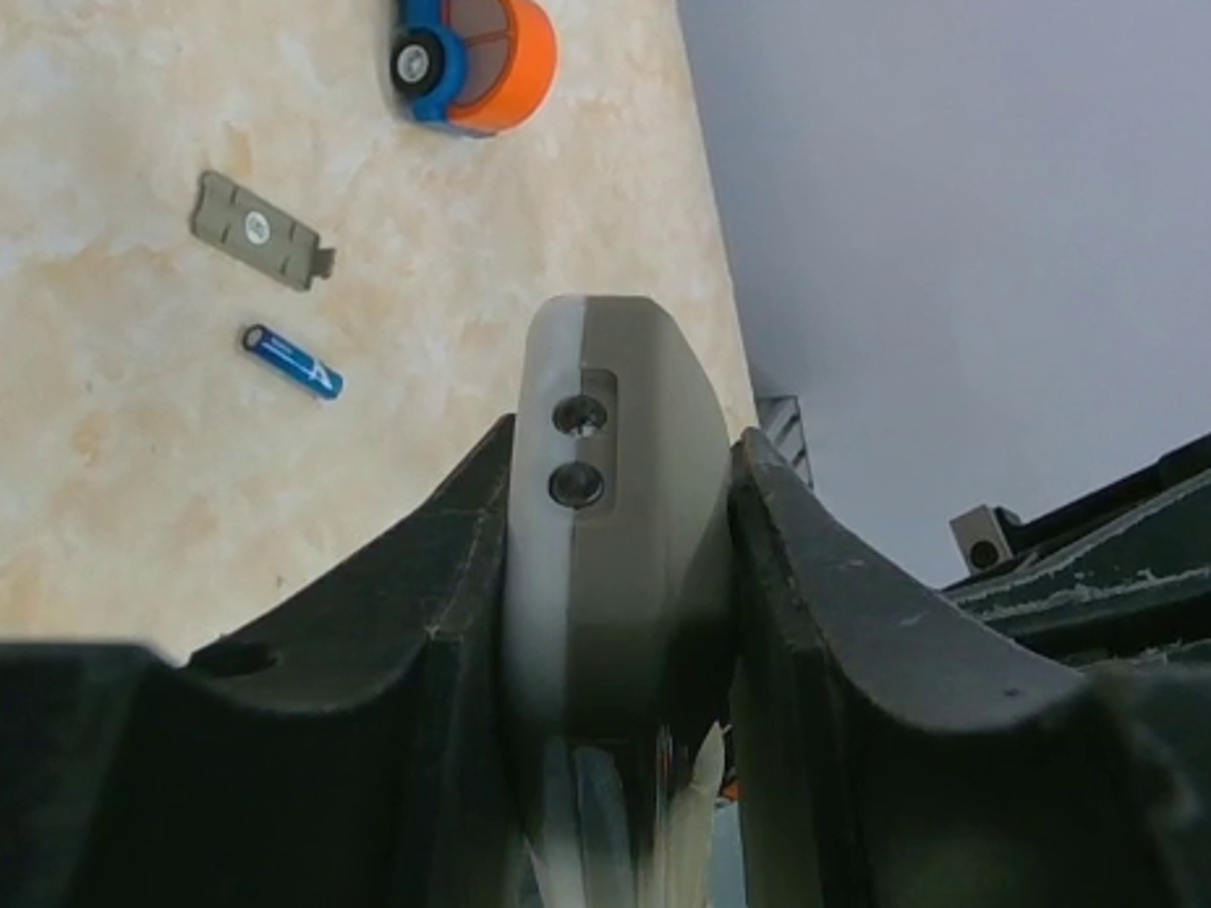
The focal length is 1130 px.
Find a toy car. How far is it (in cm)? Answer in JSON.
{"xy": [474, 37], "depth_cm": 46.8}
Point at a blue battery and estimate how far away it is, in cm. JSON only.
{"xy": [260, 338], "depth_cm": 38.7}
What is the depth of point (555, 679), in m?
0.10
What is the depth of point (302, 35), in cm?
42.8
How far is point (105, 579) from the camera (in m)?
0.33
